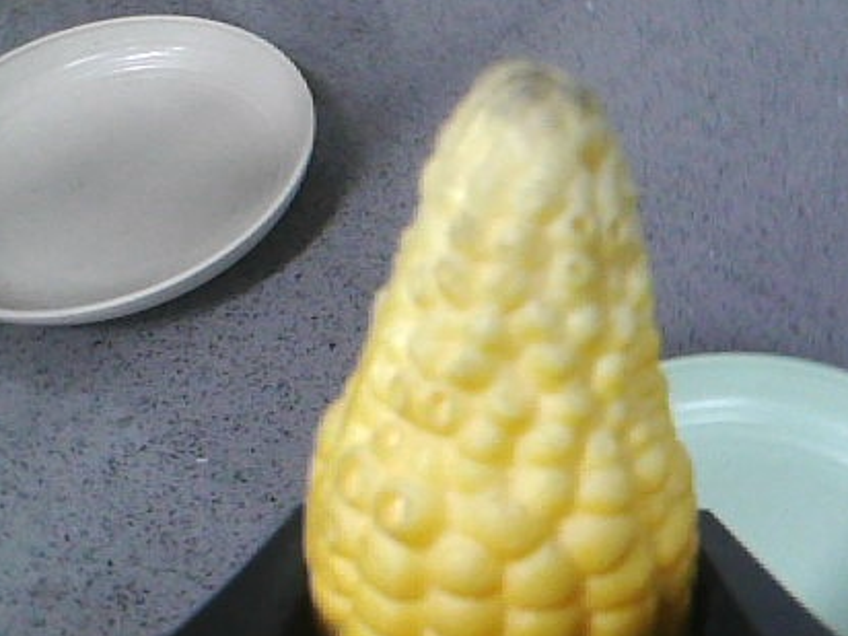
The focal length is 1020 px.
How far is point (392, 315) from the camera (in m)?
0.09
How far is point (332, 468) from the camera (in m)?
0.09
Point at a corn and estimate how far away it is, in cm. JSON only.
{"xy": [501, 499], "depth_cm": 8.5}
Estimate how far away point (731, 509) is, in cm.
35.5
